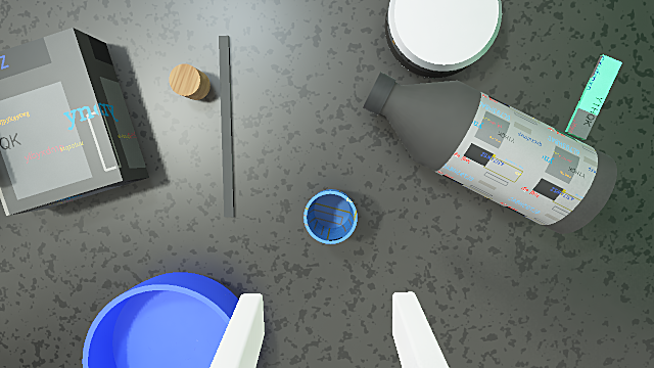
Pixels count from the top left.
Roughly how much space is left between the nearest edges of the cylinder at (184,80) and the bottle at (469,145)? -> Approximately 13.2 centimeters
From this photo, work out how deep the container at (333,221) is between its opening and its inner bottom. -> Approximately 4.1 centimeters
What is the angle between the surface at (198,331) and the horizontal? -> Approximately 0 degrees
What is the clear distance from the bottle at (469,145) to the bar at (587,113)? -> Approximately 2.1 centimeters
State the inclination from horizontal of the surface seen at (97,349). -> Approximately 89 degrees
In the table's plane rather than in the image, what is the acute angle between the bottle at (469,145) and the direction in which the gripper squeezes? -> Approximately 27 degrees
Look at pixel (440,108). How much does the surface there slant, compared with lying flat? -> Approximately 32 degrees
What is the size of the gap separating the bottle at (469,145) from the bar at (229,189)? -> Approximately 11.5 centimeters
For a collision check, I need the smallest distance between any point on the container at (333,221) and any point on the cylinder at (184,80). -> Approximately 12.7 centimeters
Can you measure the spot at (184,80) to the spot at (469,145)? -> Approximately 22.5 centimeters
